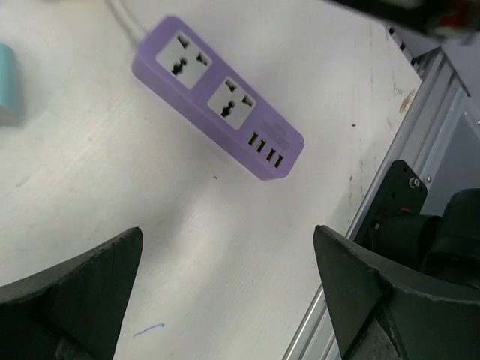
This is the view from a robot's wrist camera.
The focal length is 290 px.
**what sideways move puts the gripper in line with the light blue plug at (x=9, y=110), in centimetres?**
13.5 centimetres to the left, roughly.

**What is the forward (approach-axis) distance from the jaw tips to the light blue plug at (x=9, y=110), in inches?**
Around 2.8 inches forward.

